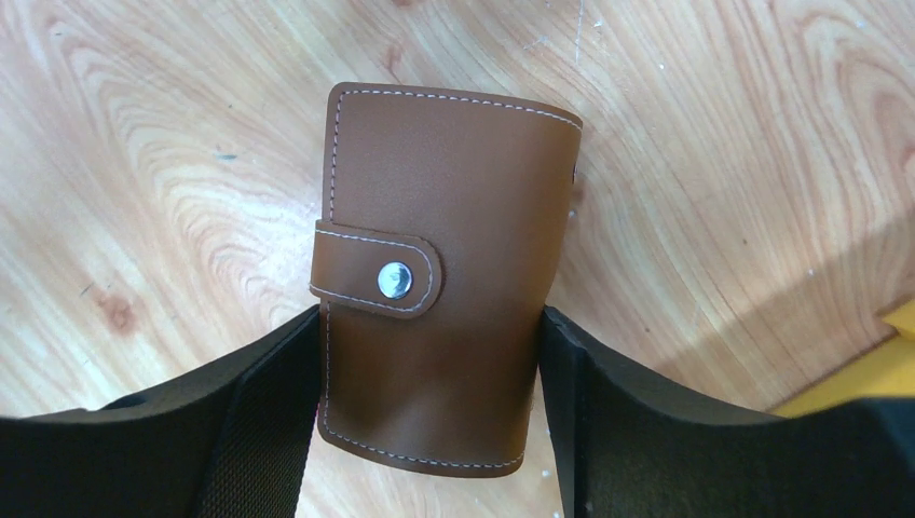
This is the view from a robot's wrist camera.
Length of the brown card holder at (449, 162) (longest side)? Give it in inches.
About 4.0 in.
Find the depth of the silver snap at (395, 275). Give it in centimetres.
It's 12.0 cm away.
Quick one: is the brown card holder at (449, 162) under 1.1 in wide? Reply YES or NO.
NO.
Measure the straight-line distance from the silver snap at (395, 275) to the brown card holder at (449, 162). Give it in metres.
That's roughly 0.032 m.
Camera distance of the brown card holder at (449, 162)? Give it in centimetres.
The depth is 12.0 cm.
